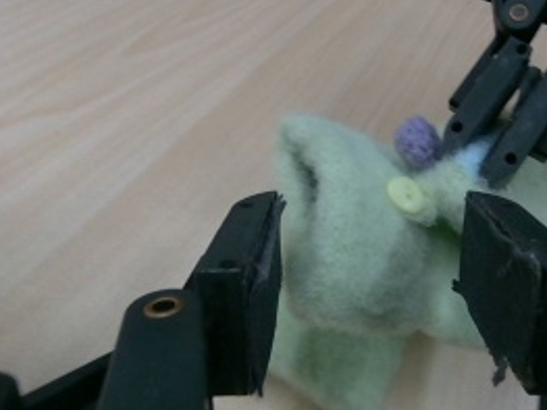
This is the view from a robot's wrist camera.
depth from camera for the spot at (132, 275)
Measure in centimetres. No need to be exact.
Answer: 18
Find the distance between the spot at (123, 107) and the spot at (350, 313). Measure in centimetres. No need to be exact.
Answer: 19
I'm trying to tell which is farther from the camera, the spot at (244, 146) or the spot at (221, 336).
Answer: spot at (244, 146)
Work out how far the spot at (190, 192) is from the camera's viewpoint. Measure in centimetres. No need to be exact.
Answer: 21
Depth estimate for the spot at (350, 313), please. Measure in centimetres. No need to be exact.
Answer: 9
